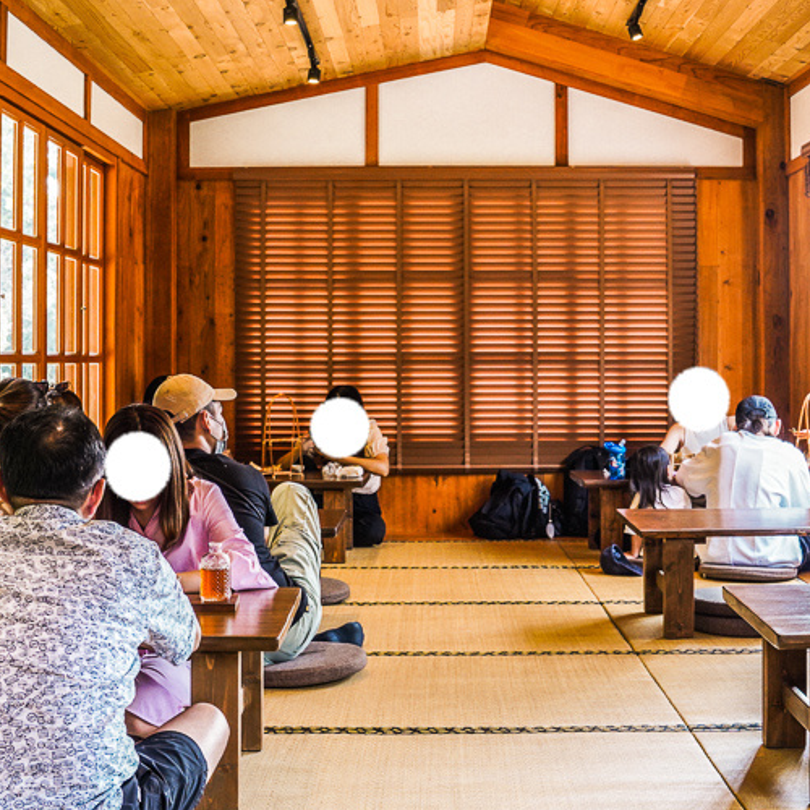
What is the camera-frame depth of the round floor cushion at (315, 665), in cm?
380.7
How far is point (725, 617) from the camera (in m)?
4.531
